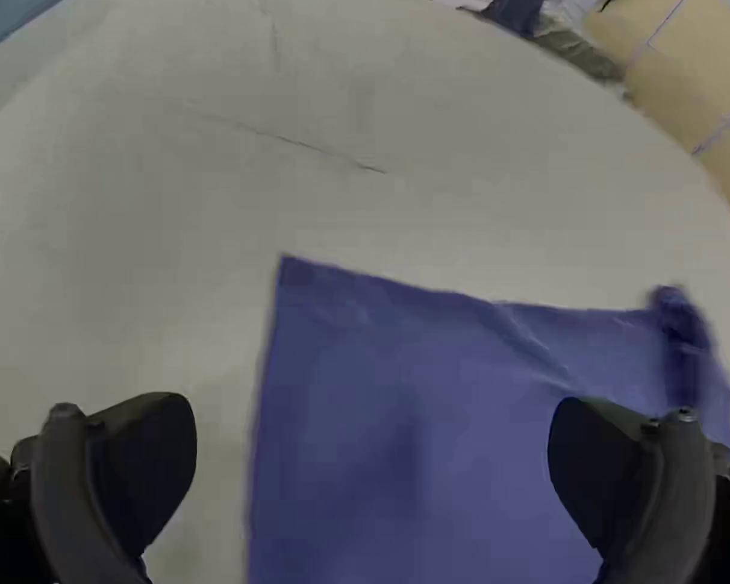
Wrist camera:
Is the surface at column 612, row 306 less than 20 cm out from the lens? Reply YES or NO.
NO
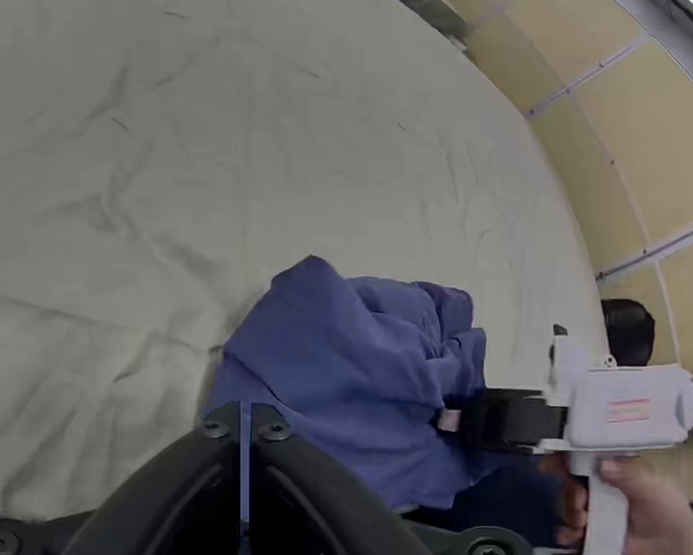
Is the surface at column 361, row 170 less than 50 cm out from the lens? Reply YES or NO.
YES
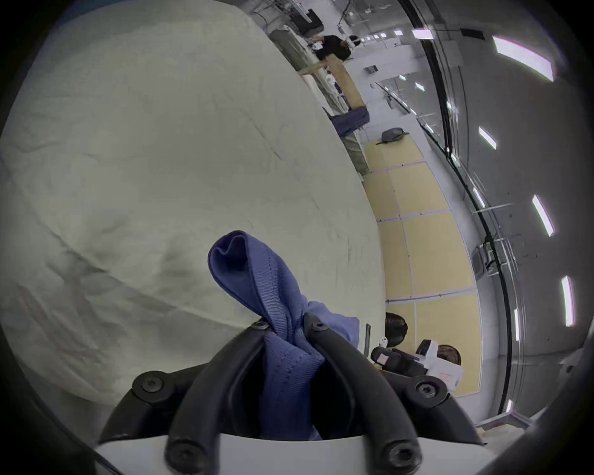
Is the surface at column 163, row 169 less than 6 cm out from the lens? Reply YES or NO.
NO
